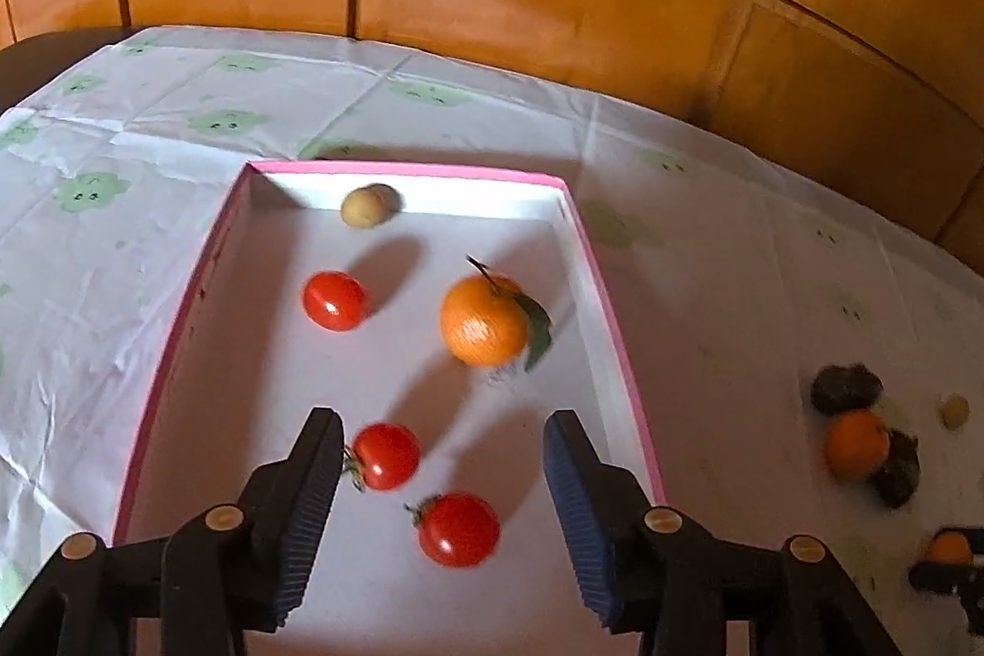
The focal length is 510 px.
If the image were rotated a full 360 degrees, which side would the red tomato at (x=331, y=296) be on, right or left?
left

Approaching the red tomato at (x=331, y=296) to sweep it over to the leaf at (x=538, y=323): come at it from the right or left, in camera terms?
left

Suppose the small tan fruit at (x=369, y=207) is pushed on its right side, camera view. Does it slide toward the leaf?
no

